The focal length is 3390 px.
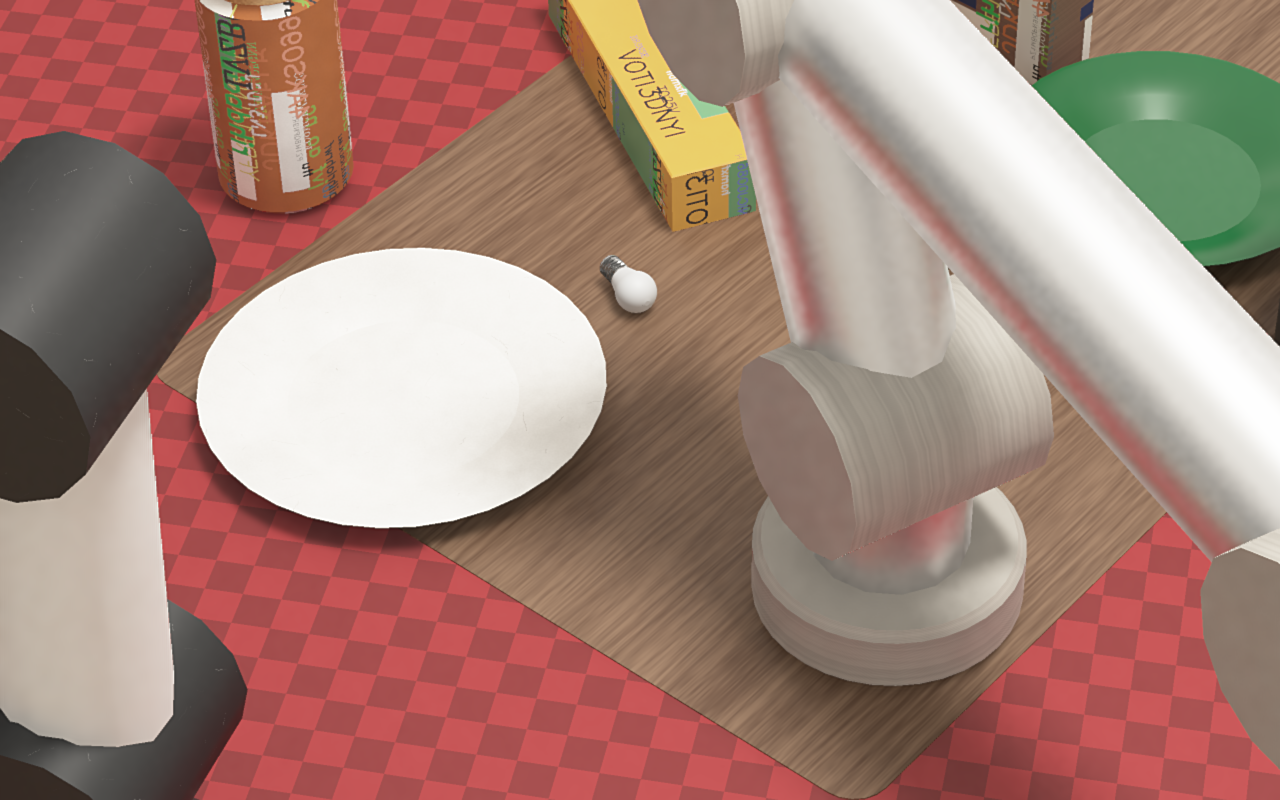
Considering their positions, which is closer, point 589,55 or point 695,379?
point 695,379

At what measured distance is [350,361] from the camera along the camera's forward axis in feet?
5.39

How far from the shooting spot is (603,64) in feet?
5.78

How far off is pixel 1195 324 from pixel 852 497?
219mm

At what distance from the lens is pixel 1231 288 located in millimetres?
1674

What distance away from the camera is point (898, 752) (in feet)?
4.79

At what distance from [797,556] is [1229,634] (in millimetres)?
331

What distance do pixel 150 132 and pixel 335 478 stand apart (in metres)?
0.29

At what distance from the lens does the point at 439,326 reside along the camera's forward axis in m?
1.66

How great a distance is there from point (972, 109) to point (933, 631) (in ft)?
0.91

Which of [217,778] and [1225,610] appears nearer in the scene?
[1225,610]

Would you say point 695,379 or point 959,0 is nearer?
point 695,379

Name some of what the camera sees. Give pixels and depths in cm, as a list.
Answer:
- plate (401, 387): 162.7 cm

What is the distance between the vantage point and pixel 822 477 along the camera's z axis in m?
1.42

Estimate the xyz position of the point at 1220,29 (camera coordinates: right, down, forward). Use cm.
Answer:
(31.3, -20.0, 182.7)

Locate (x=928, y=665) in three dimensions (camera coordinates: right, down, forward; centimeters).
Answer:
(12.6, 11.6, 147.5)

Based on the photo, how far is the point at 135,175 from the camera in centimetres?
114.5

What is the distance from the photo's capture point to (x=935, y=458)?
4.637ft
